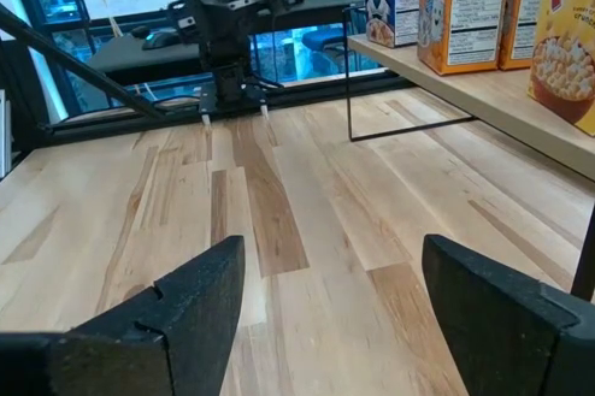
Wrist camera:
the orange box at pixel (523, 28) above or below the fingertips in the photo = above
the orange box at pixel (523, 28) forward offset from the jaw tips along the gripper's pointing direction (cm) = 20
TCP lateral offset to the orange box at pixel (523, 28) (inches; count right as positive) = 6
